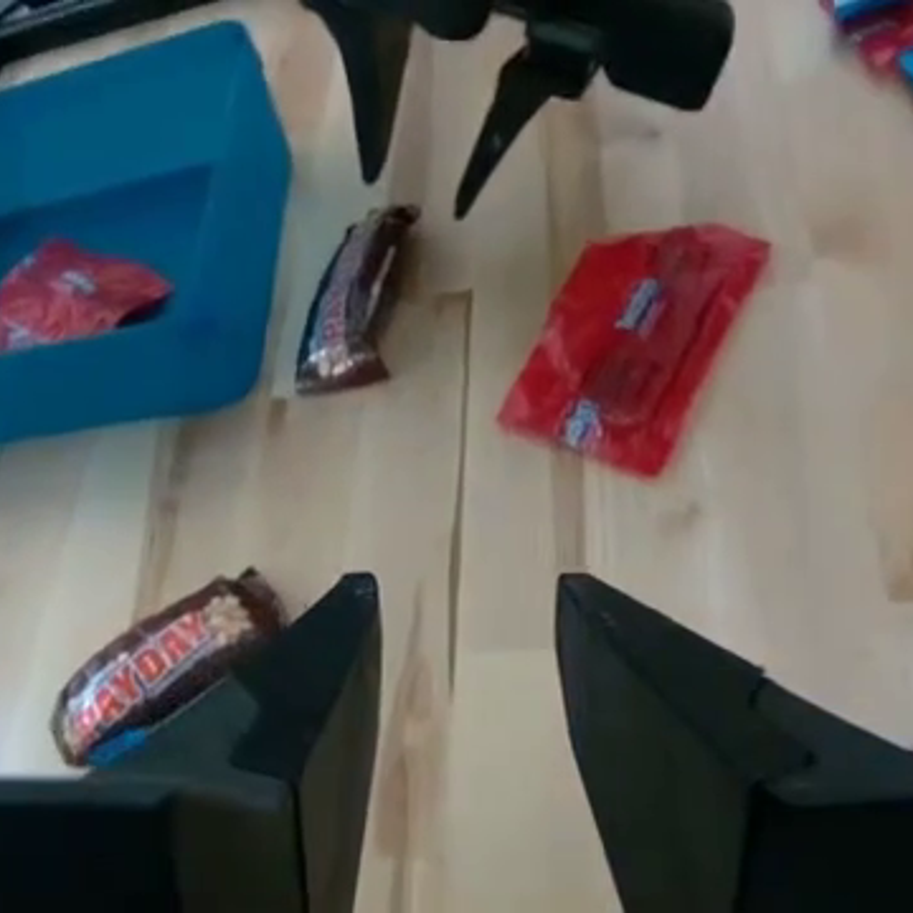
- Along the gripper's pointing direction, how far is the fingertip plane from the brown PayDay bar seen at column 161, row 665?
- ~14.1 centimetres
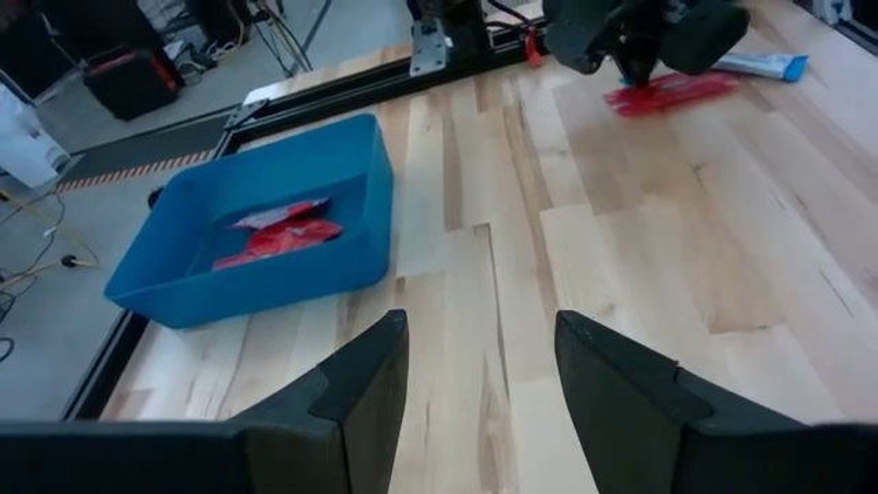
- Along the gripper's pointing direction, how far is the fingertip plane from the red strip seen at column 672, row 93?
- ~36.4 centimetres
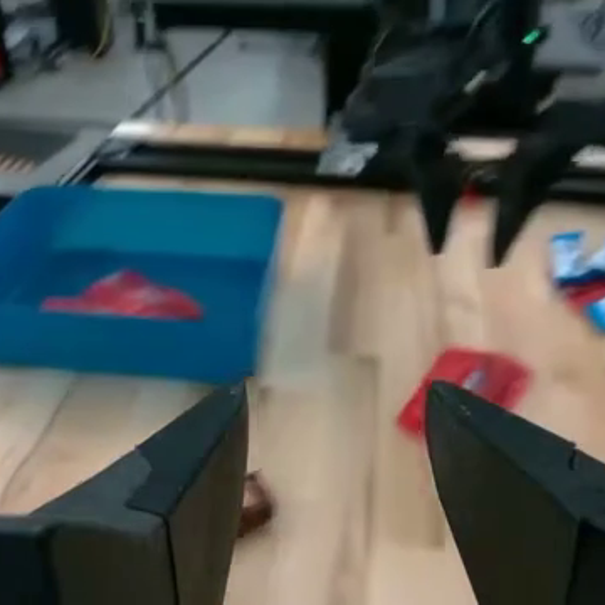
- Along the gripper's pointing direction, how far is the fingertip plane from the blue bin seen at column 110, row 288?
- ~36.2 centimetres
